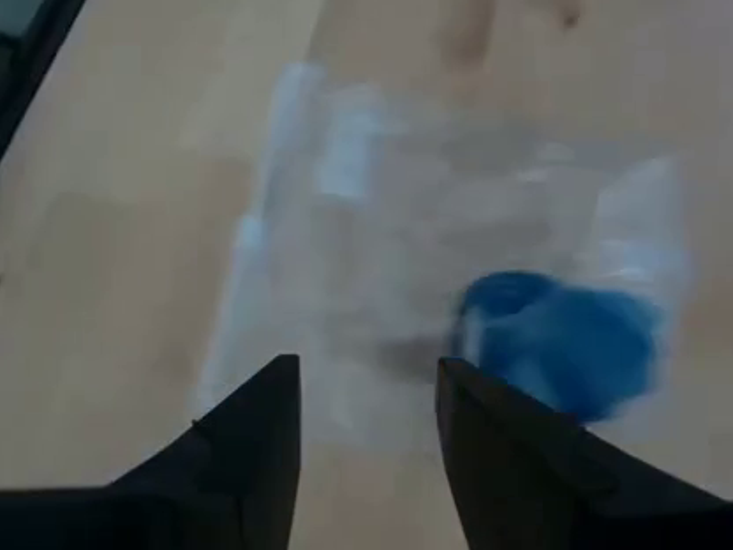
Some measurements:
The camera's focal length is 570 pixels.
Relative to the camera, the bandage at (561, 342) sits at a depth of 19 cm.
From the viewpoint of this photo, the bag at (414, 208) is 26 cm away.
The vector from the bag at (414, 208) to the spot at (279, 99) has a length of 8 cm.
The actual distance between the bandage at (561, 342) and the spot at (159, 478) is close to 16 cm.
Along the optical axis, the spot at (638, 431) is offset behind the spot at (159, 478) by 17 cm.
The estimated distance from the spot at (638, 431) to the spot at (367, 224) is 14 cm.
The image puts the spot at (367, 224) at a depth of 25 cm.
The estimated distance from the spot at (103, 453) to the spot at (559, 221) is 21 cm.
